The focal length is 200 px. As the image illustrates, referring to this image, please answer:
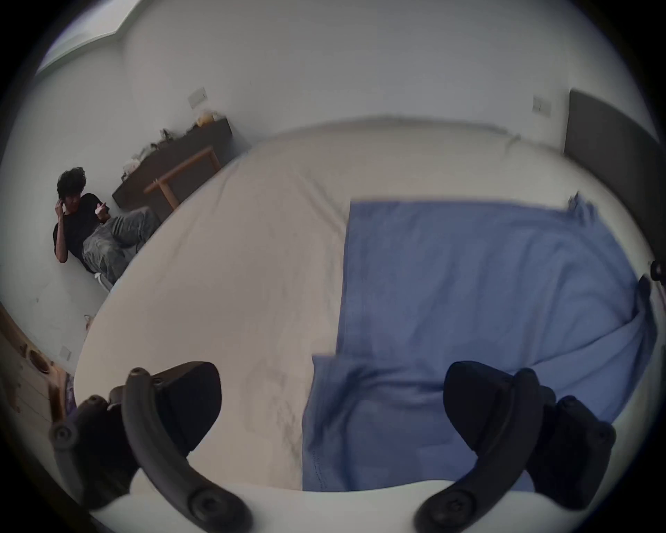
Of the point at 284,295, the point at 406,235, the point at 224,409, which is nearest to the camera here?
the point at 224,409

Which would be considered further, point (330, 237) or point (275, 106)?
point (275, 106)

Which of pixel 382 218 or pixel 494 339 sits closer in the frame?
pixel 494 339

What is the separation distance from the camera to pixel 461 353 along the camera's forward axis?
0.141 metres

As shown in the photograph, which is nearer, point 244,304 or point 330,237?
point 244,304

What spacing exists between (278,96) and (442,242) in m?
1.212

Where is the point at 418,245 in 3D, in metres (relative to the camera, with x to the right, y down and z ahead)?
(0.106, -0.027, 0.230)

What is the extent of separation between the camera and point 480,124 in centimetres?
69.7

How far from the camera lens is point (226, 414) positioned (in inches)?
5.31

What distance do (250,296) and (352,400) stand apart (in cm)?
16.2

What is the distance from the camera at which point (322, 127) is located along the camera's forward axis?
34.27 inches

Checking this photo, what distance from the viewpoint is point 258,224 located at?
0.325 meters

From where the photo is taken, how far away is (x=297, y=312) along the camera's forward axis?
20.0 centimetres

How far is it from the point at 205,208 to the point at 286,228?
32.9cm

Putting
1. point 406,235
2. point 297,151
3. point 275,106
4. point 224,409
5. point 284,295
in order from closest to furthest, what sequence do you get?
point 224,409 → point 284,295 → point 406,235 → point 297,151 → point 275,106

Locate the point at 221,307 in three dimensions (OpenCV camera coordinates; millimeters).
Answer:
(-142, 51, 220)

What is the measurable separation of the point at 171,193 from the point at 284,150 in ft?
1.902

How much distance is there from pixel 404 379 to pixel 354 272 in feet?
0.405

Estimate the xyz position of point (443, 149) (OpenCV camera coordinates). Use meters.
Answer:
(0.323, -0.347, 0.452)

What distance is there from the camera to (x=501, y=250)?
0.200m

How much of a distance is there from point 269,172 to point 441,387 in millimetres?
590

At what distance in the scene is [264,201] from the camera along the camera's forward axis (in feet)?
1.248

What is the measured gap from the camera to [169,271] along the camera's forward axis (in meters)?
0.298
